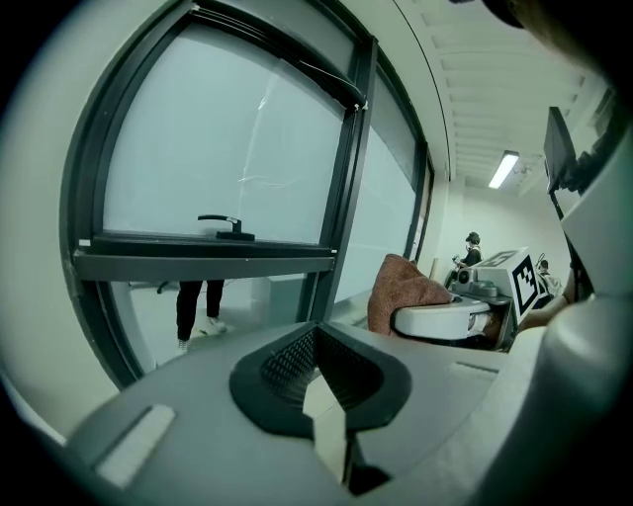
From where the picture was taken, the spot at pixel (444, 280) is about 264 cm away.
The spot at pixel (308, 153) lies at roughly 57 cm from the camera.
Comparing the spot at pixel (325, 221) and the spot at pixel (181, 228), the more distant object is the spot at pixel (325, 221).
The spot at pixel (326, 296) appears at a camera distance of 77 cm.
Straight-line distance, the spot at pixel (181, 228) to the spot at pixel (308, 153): 54 cm.
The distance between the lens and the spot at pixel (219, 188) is 39 cm.
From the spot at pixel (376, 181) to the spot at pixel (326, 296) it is 87 cm.
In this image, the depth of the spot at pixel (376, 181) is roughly 99 cm.
